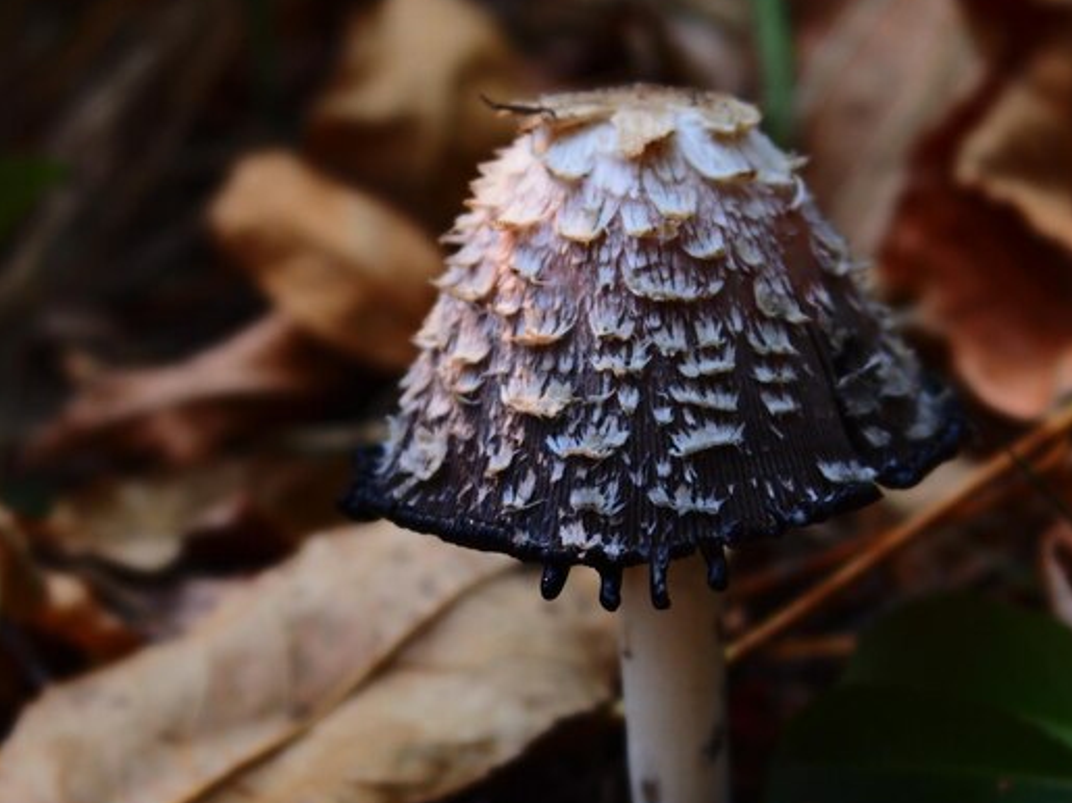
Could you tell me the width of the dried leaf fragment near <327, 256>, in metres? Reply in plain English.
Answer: Best guess: 0.025 metres.
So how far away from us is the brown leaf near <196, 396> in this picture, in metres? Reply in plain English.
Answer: Its depth is about 0.383 metres.
